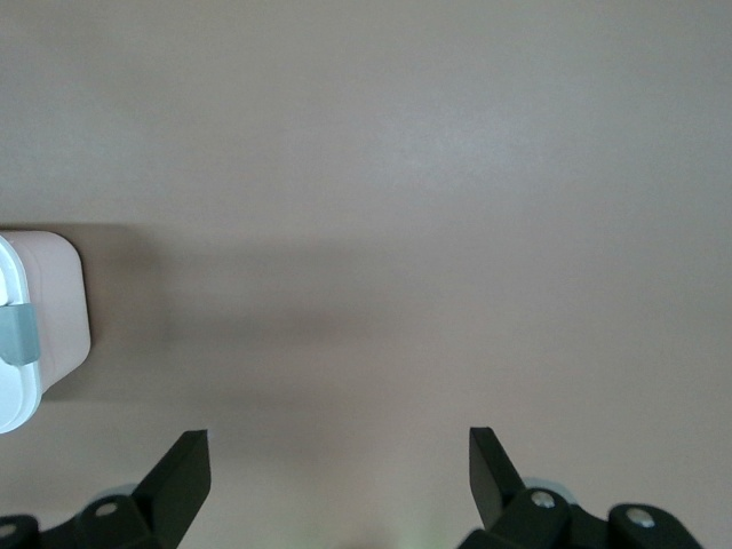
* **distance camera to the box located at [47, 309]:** 50.6 centimeters
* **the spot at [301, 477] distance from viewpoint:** 65.6 centimeters
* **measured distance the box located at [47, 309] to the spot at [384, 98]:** 47.1 centimeters
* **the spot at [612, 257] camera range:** 57.7 centimeters
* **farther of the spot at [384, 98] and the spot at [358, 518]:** the spot at [358, 518]
